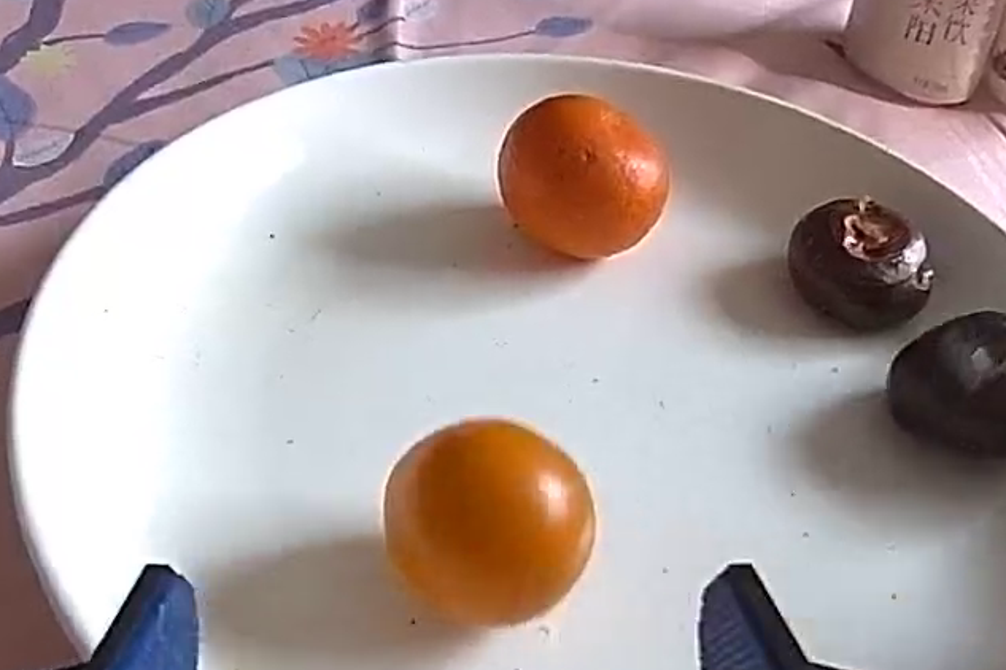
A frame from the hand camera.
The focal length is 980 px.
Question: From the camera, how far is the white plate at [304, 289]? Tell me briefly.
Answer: Roughly 10 inches from the viewpoint.

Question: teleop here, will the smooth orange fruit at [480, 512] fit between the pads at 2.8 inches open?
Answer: Yes.

